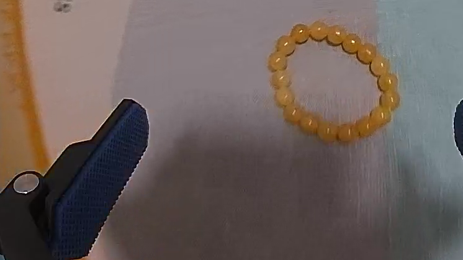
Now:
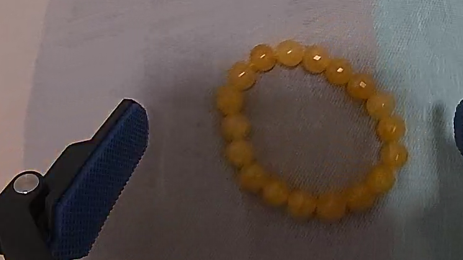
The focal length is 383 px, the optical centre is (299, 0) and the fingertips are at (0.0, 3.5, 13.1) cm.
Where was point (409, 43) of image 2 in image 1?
[401, 25]
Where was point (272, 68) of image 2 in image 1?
[306, 41]
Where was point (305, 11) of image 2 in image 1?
[329, 3]
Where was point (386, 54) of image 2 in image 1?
[384, 32]
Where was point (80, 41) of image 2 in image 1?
[162, 23]
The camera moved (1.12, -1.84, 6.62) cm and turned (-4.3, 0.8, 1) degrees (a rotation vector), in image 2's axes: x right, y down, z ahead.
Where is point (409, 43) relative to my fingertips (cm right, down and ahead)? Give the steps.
In image 1: (401, 25)
Lens distortion: small
Without the rotation = (401, 25) rotated by (4.3, -0.8, -1) degrees = (395, -6)
Parallax in y = -6 - 43 = -49 px
Pixels from centre = -6 - 0 = -6 px
Depth = (focal length * move down - pixels from centre * move ahead) / parallax = (383 * (-1.84) - (-6) * 6.62) / (-49) = (-704.72 - (-39.72)) / (-49) = -665 / (-49) = 13.6 cm
Right of the camera = (x - centre x) * depth / focal length = (409 - 299) * 13.6 / 383 = 3.9 cm
Down from the camera = (y - centre y) * depth / focal length = (43 - 0) * 13.6 / 383 = 1.5 cm
Offset = (right, down, depth) - fingertips = (3.9, 1.5, 13.6) - (0.0, 3.5, 13.1) = (3.9, -2.0, 0.5) cm
If I closed now, would that point be between the fingertips? maybe
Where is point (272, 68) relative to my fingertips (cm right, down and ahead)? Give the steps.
In image 1: (306, 41)
Lens distortion: small
Without the rotation = (306, 41) rotated by (4.3, -0.8, -1) degrees = (301, 12)
Parallax in y = 12 - 68 = -56 px
Pixels from centre = 12 - 0 = 12 px
Depth = (focal length * move down - pixels from centre * move ahead) / parallax = (383 * (-1.84) - 12 * 6.62) / (-56) = (-704.72 - 79.44) / (-56) = -784.16 / (-56) = 14.0 cm
Right of the camera = (x - centre x) * depth / focal length = (272 - 299) * 14.0 / 383 = -1.0 cm
Down from the camera = (y - centre y) * depth / focal length = (68 - 0) * 14.0 / 383 = 2.5 cm
Offset = (right, down, depth) - fingertips = (-1.0, 2.5, 14.0) - (0.0, 3.5, 13.1) = (-1.0, -1.0, 0.9) cm
If I closed now, would that point be between the fingertips? maybe
